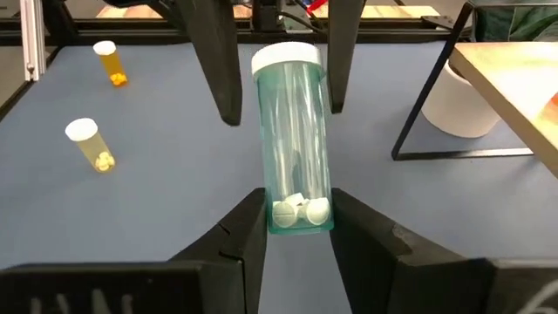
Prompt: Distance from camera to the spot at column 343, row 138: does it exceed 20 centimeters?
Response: Yes.

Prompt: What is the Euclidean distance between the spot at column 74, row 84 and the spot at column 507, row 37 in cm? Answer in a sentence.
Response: distance from the spot at column 74, row 84 to the spot at column 507, row 37 is roughly 56.5 centimeters

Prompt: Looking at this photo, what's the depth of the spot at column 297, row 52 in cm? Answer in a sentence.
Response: From where the picture was taken, the spot at column 297, row 52 is about 9.7 centimeters away.

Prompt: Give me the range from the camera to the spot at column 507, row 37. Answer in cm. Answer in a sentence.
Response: The distance between the camera and the spot at column 507, row 37 comes out to 28.3 centimeters.

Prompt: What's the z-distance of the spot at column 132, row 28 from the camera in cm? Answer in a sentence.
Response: The picture puts the spot at column 132, row 28 at a depth of 53.1 centimeters.

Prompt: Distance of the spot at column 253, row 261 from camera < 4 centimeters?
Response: No.

